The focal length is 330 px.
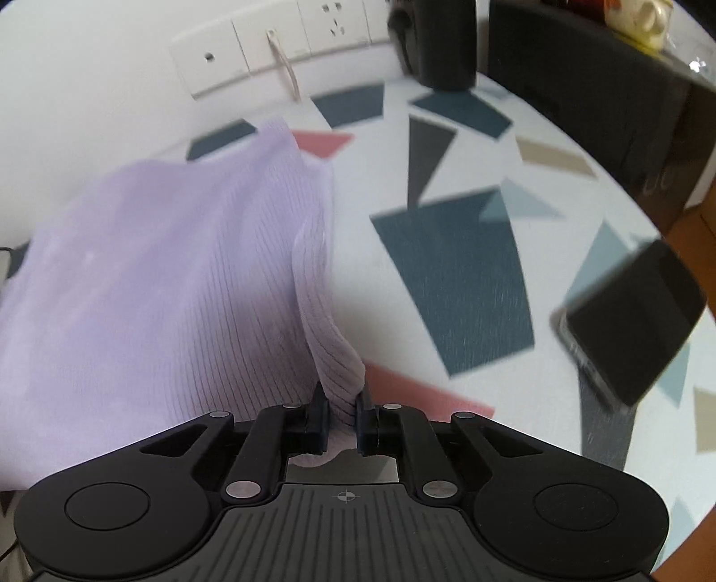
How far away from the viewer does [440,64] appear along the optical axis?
0.34 m

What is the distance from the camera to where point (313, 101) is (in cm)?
39.8

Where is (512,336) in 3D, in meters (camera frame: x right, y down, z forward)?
(0.110, 0.016, 0.196)

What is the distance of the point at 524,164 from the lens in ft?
0.90

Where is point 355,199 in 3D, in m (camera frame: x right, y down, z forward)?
(0.013, -0.097, 0.280)

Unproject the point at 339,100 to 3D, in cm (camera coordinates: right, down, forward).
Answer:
(-0.2, -28.3, 38.7)

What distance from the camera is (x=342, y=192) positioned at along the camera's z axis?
0.941 feet

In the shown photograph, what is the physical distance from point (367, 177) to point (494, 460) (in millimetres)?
277

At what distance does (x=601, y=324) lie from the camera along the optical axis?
0.17 metres

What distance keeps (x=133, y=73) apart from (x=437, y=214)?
43.4 centimetres

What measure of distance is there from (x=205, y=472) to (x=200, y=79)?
477mm

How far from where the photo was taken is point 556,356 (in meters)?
0.18

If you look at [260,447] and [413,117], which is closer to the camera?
[260,447]

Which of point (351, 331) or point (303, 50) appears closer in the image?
point (351, 331)

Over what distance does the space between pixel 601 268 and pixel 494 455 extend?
229 mm

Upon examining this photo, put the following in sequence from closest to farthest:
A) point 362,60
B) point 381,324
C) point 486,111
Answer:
point 381,324
point 486,111
point 362,60

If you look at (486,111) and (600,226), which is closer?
(600,226)

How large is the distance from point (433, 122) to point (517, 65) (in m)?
0.18

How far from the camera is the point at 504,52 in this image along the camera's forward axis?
1.072 feet

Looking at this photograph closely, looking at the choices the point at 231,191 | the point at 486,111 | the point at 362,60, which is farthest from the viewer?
the point at 362,60

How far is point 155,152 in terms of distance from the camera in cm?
41.3

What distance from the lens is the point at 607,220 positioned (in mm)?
225

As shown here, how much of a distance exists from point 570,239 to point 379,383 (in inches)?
7.67
